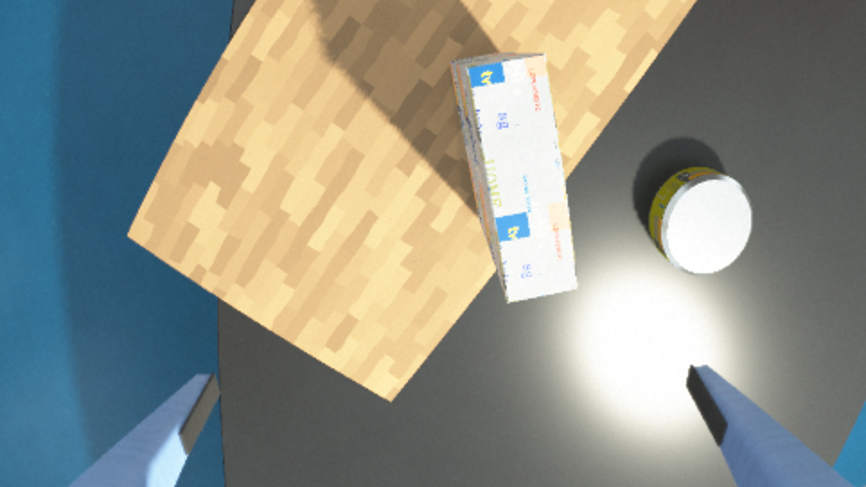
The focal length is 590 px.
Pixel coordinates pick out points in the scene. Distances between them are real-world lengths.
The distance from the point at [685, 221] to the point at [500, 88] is 23.3 cm.
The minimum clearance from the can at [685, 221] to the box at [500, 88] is 10.3 cm.
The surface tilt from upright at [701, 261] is 90 degrees.
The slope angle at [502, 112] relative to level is 0 degrees.
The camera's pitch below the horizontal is 71 degrees.
